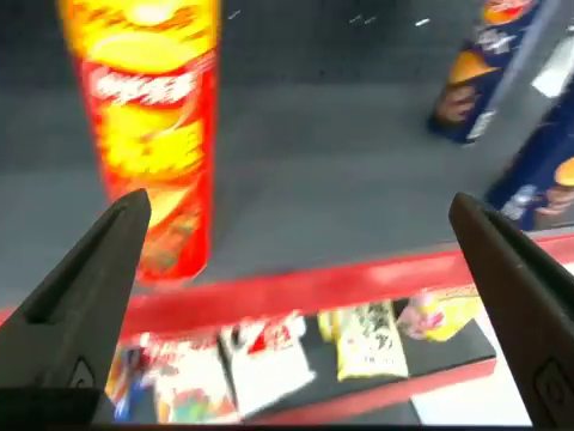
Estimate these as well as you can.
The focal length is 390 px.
Q: what is distance between the red can @ (146, 132) and the surface at (281, 175)
(Unit: centimetres)
A: 21.6
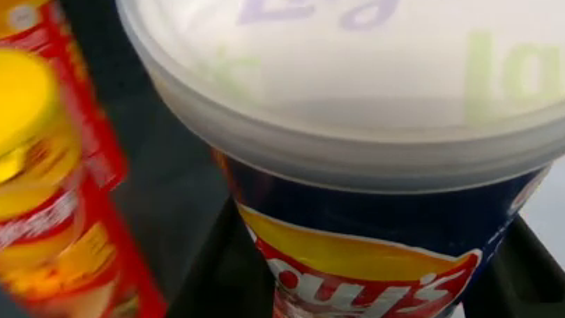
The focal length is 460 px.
Q: what is distance between the surface at (131, 267) and the surface at (103, 237)
(Unit: centimetres)
A: 3.8
